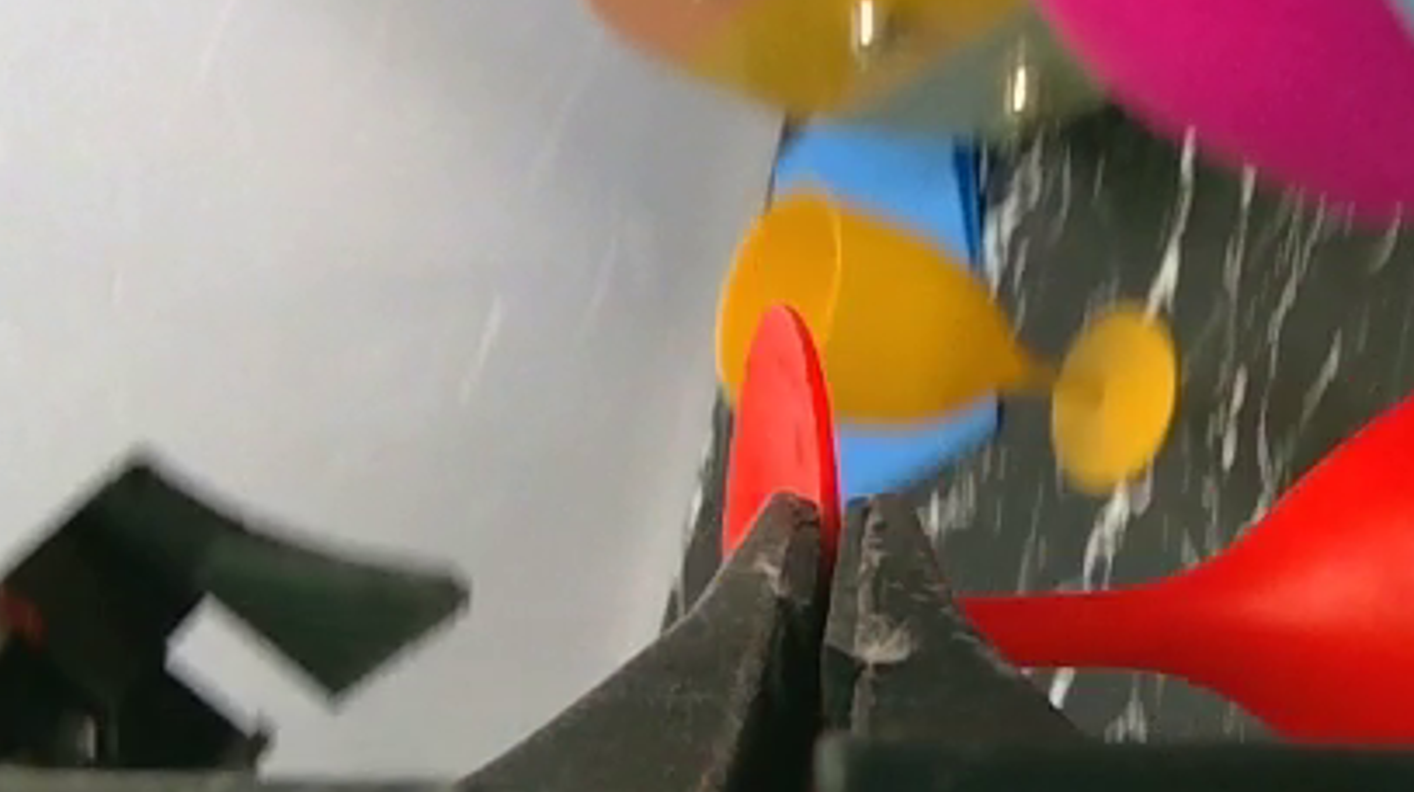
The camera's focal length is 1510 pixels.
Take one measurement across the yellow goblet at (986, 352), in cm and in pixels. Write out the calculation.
True size ≈ 18.5 cm
Edges: (726, 282), (1172, 403)
Apparent size = √((1172 − 726)² + (403 − 282)²) = 462 px
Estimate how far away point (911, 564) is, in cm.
12.0
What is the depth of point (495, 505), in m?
0.902
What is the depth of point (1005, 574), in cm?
66.5
